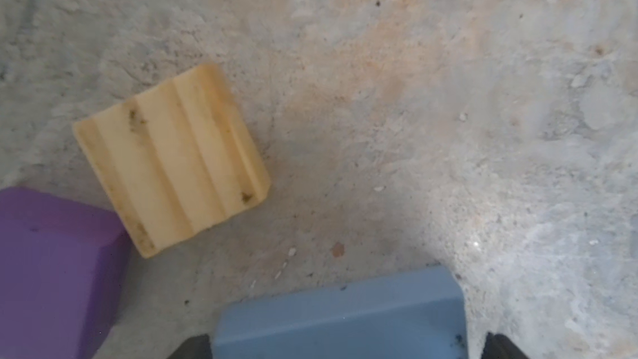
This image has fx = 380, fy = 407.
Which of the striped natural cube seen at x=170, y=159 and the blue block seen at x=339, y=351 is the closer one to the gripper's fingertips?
The blue block
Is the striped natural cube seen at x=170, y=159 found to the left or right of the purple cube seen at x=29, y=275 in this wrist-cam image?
Right
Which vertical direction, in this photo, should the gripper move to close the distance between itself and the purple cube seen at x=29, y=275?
Up
